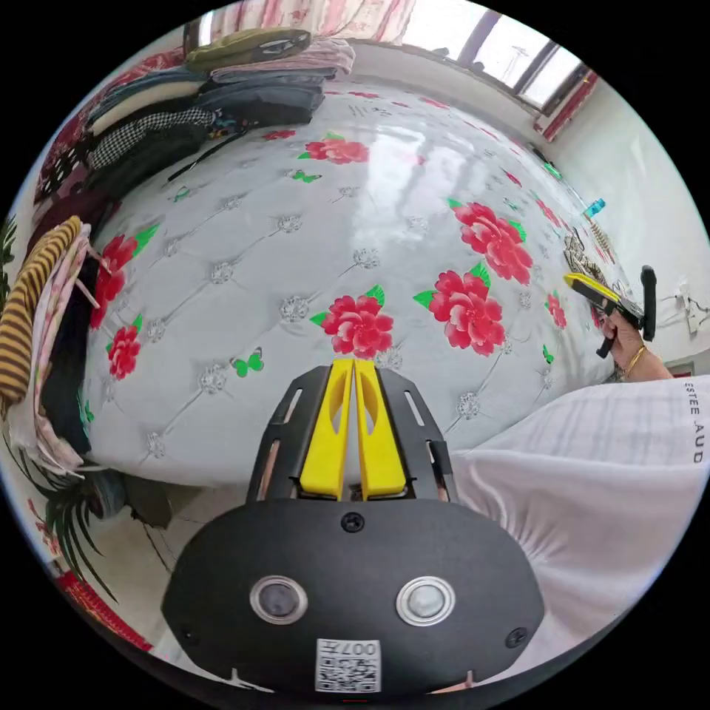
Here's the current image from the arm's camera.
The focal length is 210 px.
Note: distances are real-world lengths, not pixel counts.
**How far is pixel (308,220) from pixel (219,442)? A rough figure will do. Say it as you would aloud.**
thirty-four centimetres

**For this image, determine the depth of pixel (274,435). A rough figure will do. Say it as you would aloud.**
seven centimetres

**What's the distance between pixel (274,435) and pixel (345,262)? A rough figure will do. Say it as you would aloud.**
twenty-six centimetres

